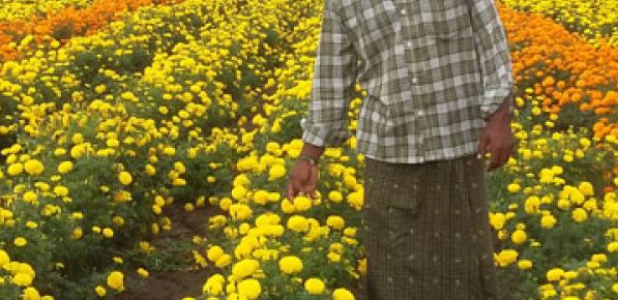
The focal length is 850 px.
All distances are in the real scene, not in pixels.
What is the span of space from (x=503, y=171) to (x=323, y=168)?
112 centimetres

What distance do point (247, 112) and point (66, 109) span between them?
8.03 feet

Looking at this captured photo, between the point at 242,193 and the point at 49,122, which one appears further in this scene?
the point at 49,122

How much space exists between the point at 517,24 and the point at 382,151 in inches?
285

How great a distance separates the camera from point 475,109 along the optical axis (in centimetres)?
294

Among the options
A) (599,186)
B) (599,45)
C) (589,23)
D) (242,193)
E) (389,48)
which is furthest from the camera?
(589,23)

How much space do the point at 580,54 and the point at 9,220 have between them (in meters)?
5.29

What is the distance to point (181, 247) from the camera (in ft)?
17.2

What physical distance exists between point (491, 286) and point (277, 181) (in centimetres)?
146

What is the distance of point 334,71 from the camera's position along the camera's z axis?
310 cm

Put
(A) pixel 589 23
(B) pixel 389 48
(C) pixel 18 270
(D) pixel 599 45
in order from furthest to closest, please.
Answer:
1. (A) pixel 589 23
2. (D) pixel 599 45
3. (C) pixel 18 270
4. (B) pixel 389 48

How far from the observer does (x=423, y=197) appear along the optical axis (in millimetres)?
3013

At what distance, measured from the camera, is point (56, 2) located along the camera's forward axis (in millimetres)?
15526

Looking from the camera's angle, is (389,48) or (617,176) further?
(617,176)

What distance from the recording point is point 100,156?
16.2ft

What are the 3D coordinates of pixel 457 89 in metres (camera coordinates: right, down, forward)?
(0.51, -0.21, 2.89)

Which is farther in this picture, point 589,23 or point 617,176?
point 589,23

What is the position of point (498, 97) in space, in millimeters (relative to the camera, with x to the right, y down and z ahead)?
(623, -172, 2771)

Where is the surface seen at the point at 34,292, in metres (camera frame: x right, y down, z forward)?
(-1.05, 0.54, 3.34)

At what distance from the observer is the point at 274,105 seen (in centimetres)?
711

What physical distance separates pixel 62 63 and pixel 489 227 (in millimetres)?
6055

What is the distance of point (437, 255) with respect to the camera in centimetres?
306

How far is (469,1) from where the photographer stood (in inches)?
112
